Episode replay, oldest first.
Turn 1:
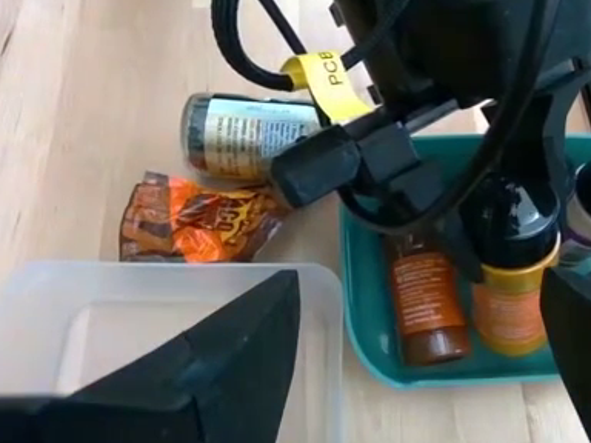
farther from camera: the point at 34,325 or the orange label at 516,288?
the point at 34,325
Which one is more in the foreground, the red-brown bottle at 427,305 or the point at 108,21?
the red-brown bottle at 427,305
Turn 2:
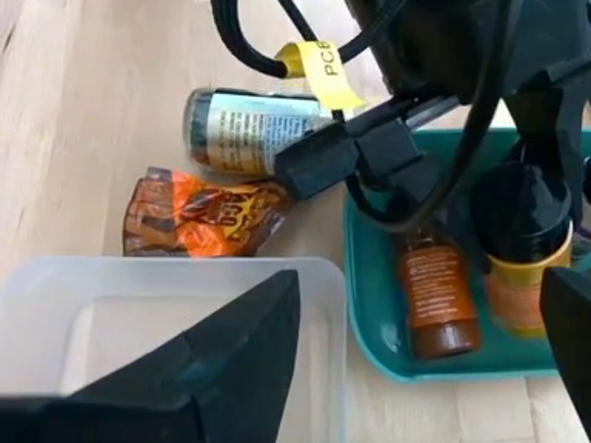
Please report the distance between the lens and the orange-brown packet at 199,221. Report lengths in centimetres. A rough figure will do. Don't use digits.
thirty-five centimetres
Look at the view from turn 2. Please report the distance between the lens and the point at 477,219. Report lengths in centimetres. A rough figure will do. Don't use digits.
twenty-three centimetres
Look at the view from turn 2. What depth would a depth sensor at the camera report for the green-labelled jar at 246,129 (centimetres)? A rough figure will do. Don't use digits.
thirty-four centimetres
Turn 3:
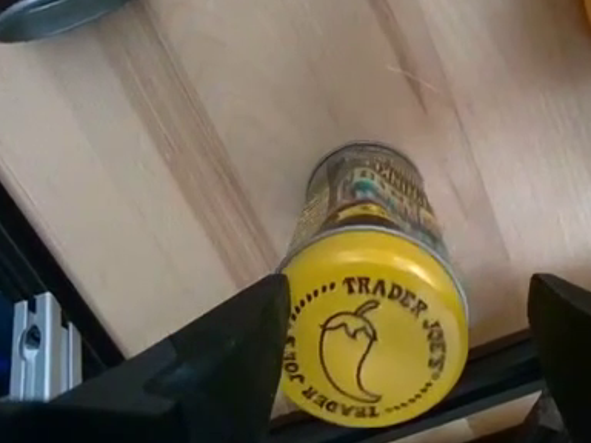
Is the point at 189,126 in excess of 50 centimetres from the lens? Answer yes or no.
no
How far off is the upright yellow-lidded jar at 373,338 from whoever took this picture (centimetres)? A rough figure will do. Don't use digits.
eleven centimetres
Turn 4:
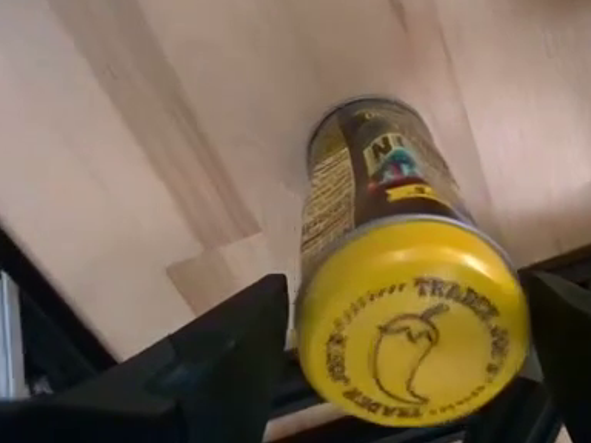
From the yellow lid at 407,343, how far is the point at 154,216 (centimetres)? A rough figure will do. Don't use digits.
fourteen centimetres
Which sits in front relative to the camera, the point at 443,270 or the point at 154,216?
the point at 443,270
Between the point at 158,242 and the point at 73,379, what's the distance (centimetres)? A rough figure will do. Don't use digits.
nine centimetres
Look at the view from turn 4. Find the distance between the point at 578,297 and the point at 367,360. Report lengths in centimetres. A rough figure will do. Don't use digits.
four centimetres
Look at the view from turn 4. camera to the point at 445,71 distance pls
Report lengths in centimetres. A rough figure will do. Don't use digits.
eighteen centimetres
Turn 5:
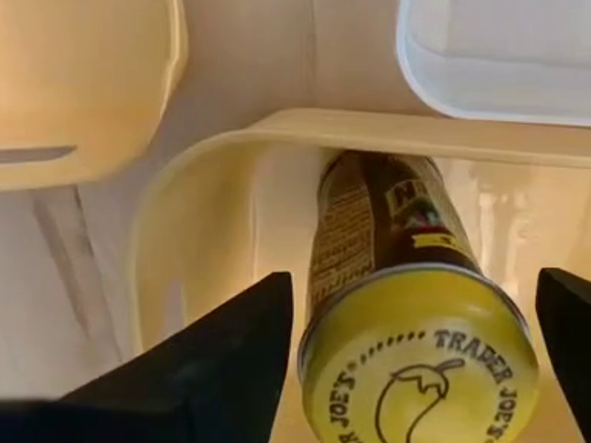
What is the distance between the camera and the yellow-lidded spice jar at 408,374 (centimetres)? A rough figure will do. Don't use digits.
nine centimetres
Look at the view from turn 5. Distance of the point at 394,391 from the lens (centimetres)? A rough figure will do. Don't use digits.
ten centimetres
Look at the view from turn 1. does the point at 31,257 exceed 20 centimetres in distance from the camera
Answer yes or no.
yes
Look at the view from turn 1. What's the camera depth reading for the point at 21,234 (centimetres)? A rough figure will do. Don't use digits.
thirty-eight centimetres
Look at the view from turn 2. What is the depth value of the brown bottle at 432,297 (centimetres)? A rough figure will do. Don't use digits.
thirty centimetres
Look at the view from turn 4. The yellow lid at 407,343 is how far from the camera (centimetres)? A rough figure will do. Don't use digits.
nine centimetres
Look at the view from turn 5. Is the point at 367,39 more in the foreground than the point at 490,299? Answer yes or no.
no
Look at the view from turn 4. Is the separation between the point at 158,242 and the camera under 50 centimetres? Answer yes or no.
yes
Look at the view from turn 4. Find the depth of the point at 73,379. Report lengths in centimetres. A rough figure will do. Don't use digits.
twenty-five centimetres
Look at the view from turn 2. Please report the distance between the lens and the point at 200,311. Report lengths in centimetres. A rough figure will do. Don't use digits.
thirty-four centimetres
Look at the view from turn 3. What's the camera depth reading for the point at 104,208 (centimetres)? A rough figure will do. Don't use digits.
twenty-three centimetres
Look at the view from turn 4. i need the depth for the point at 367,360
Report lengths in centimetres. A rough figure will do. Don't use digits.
ten centimetres
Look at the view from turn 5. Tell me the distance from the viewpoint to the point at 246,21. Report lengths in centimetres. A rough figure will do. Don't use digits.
eighteen centimetres
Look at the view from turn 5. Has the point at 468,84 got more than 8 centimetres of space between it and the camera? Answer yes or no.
yes
